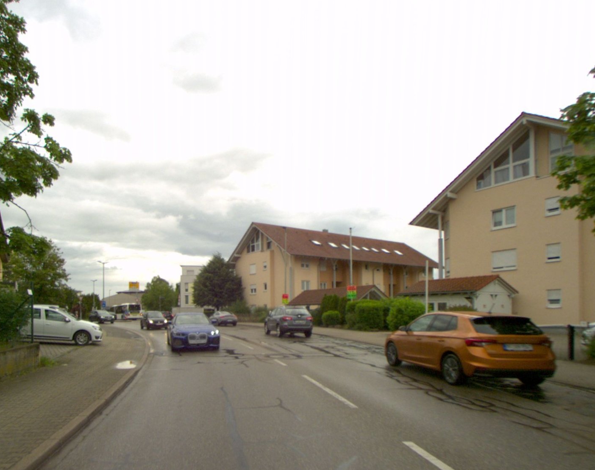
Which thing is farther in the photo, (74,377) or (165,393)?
(74,377)

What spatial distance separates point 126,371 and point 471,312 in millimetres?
18798

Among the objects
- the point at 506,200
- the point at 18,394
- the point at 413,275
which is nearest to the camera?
the point at 18,394

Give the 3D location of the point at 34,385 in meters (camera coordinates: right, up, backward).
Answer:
(-5.63, -3.13, -6.96)

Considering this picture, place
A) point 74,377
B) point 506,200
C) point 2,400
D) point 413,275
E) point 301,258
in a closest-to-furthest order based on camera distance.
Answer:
point 2,400, point 74,377, point 506,200, point 301,258, point 413,275

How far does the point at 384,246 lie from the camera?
64.4m

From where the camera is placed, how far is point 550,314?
85.5 feet

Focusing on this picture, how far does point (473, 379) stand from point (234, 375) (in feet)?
16.5

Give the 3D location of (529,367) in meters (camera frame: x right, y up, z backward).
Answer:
(3.65, -2.17, -6.75)

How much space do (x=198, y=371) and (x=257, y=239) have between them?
143 feet

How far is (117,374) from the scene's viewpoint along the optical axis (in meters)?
8.66

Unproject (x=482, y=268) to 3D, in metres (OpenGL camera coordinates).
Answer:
(12.22, -2.54, -29.42)

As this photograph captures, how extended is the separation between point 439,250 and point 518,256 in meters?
5.08

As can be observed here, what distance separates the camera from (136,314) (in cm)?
5997

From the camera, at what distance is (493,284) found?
83.0ft

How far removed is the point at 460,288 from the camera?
25.1m

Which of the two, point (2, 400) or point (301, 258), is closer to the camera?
point (2, 400)

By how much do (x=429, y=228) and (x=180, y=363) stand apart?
2692 cm

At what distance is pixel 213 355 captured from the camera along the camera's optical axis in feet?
42.2

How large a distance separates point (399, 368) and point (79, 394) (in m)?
7.44

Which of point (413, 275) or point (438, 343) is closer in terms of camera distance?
point (438, 343)

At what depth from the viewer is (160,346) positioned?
1609 cm

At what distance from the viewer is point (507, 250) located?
2851 cm
